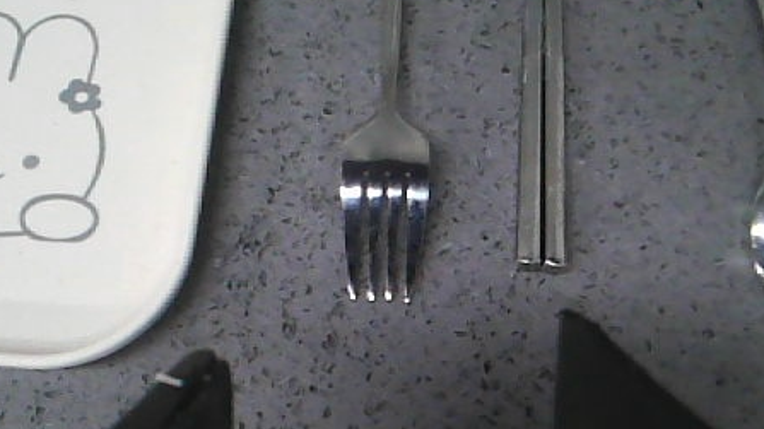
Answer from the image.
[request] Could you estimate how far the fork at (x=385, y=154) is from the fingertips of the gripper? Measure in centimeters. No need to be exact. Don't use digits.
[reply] twelve centimetres
